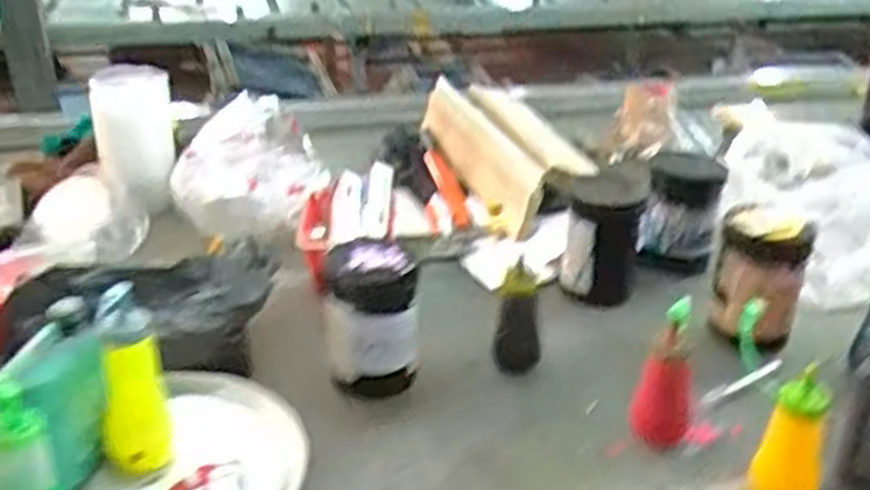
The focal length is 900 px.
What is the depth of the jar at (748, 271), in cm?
113.6
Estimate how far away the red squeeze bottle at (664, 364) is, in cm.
97.2
